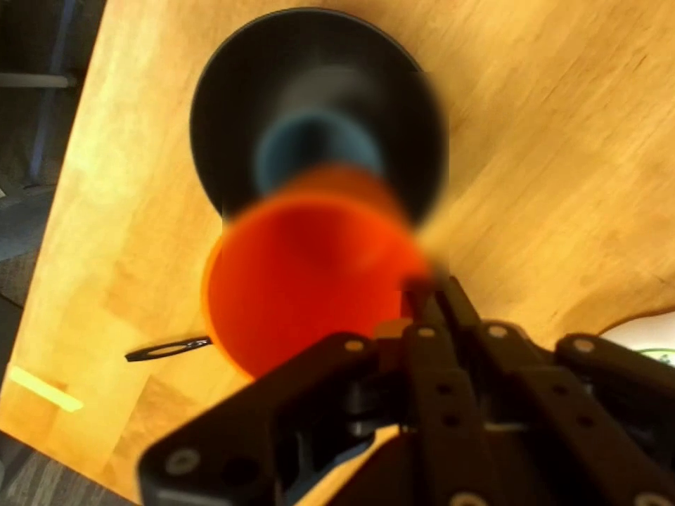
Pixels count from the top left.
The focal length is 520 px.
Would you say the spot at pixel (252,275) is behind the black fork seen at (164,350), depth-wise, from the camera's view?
no
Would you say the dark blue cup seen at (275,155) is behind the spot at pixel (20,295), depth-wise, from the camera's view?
no
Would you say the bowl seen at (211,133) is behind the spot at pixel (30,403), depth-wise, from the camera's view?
no
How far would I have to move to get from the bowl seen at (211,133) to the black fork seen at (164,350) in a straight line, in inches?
10.6 inches
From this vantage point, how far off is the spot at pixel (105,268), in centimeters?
50.0 centimeters
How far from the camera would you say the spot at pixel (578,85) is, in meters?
0.344 meters
